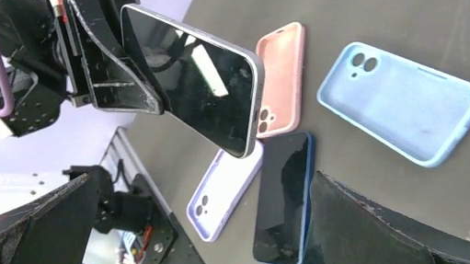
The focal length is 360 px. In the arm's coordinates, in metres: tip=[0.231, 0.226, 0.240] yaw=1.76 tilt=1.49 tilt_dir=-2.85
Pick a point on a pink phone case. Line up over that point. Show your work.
Pink phone case: pixel (280, 49)
Going straight down, the gripper lands at: (429, 262)
Error right in the image ≈ -0.100 m
Error up in the image ≈ 0.296 m
Image right, in the arm's axes = (cos(yaw), sin(yaw)) = (cos(1.76), sin(1.76)) = (-0.188, 0.982)
Image up, in the arm's axes = (-sin(yaw), cos(yaw)) = (-0.982, -0.188)
Move = error right × image right + error up × image up = -0.100 × (-0.188, 0.982) + 0.296 × (-0.982, -0.188) = (-0.272, -0.154) m
New position = tip + move = (0.231, 0.226) + (-0.272, -0.154) = (-0.041, 0.072) m
Distance to move = √((-0.272)² + (-0.154)²) = 0.313 m
Lined up before moving (within 0.02 m)? 0.313 ≥ 0.02, so no
